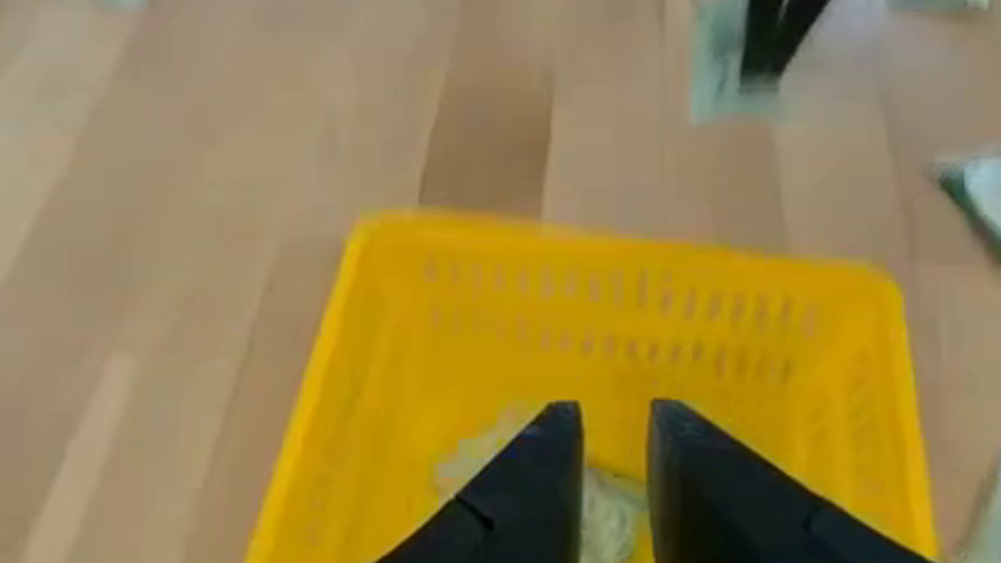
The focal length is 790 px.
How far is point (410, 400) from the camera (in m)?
0.25
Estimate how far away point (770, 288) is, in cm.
22.7
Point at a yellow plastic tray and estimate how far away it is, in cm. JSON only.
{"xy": [495, 315], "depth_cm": 25.0}
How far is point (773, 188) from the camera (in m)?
0.31
